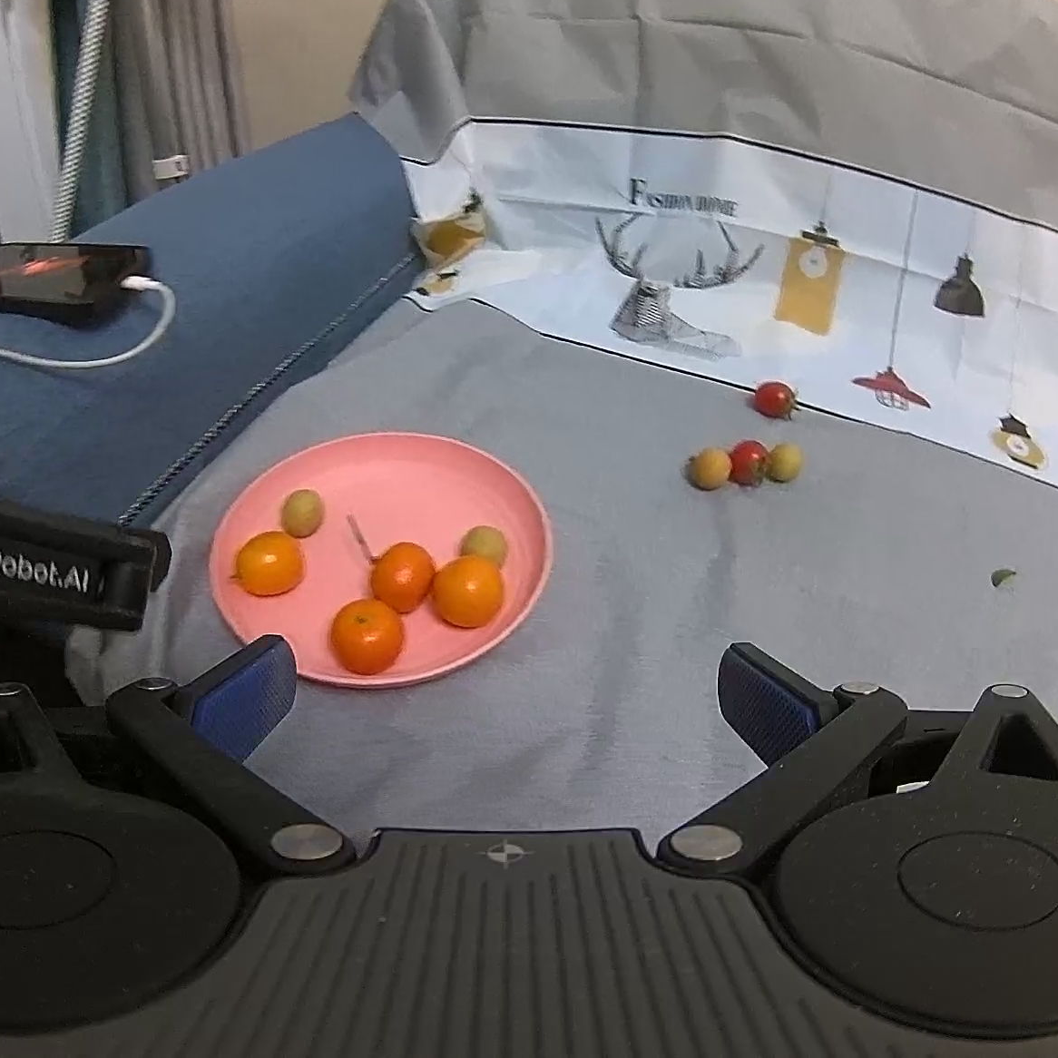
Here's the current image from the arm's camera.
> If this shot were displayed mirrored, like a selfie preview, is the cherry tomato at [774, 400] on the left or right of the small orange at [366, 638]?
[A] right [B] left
[B]
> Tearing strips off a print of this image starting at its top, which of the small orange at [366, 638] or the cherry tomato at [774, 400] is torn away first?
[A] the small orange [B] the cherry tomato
[B]
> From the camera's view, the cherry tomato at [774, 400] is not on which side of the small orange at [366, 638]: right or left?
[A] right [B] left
[B]
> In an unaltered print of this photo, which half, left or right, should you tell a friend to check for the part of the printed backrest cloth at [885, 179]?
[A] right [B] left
[A]
